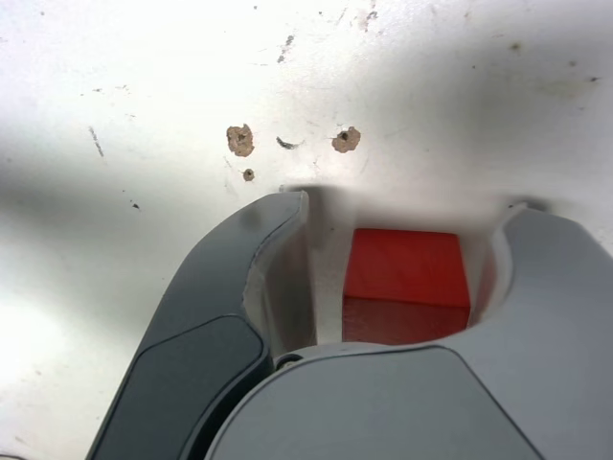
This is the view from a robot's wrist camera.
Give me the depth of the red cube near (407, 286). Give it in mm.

It's roughly 121 mm from the lens.

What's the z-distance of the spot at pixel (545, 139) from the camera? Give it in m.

Approximately 0.118 m.

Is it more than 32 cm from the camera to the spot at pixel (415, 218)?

No.

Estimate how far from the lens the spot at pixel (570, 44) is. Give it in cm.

10.3 cm.

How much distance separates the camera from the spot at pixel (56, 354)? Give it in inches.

Around 10.6 in.

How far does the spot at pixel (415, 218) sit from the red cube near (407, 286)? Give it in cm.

They're about 3.3 cm apart.

